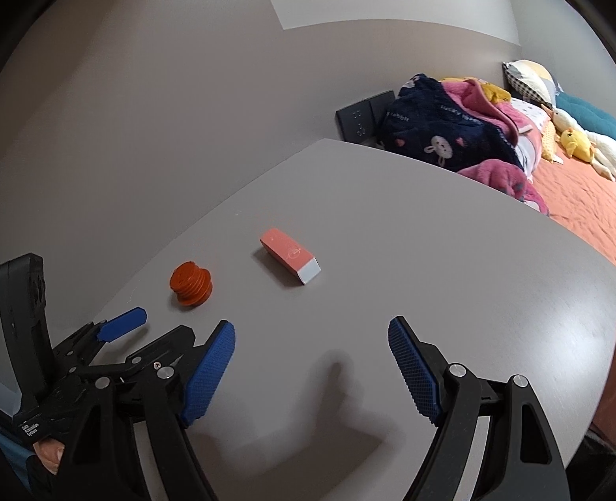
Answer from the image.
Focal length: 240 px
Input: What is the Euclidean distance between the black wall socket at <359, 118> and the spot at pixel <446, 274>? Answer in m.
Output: 0.386
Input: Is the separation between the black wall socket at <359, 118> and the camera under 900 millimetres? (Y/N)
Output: Y
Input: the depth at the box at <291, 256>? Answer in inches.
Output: 8.0
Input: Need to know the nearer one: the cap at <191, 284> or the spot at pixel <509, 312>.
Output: spot at pixel <509, 312>
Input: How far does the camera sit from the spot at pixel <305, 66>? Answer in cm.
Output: 32.1
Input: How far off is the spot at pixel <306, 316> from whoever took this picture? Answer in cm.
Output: 18.2
